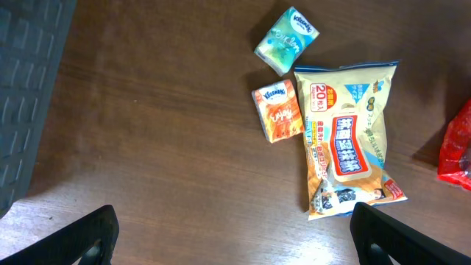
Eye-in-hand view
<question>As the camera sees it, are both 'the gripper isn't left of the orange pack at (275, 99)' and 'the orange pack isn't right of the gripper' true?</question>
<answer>No</answer>
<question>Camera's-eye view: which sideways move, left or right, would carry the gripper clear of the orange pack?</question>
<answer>Left</answer>
